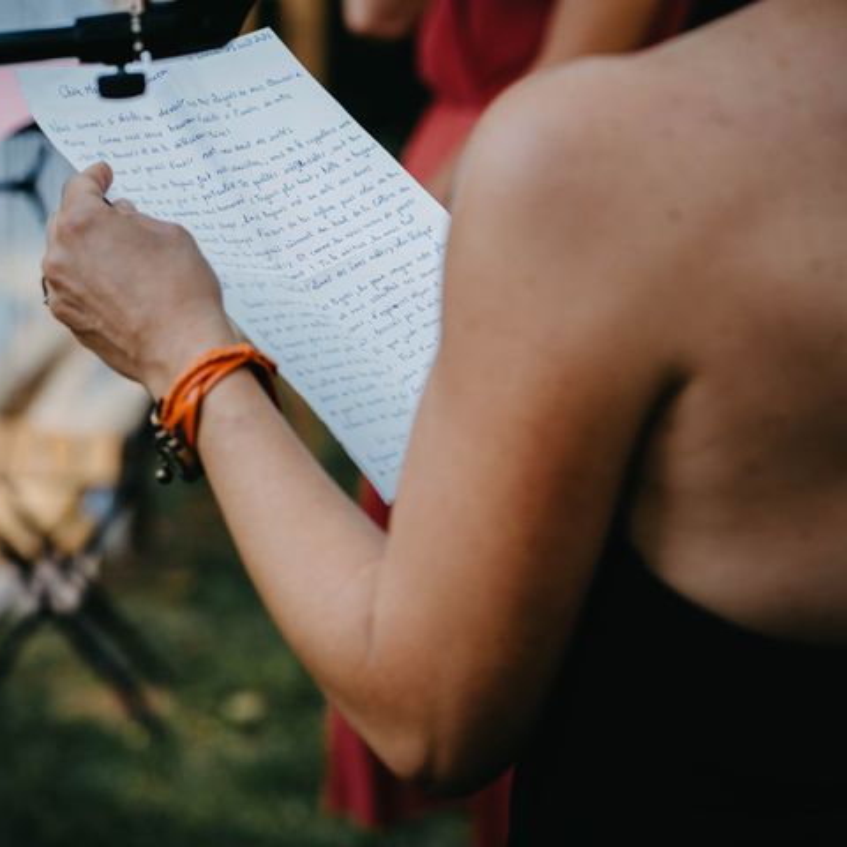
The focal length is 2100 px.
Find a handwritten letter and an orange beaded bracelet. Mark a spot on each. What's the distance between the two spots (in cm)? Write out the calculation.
Handwritten letter: pixel (281, 224), depth ≈ 109.1 cm
Orange beaded bracelet: pixel (189, 403), depth ≈ 102.9 cm
Difference in the image plane ≈ 10.3 cm
Depth difference = 109.1 - 102.9 = 6.2 cm
Distance = √(difference in the image plane² + depth difference²) = √(10.3² + 6.2²) = 12.0 cm
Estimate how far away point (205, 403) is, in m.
1.03
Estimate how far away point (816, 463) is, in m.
0.93
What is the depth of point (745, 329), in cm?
90.1
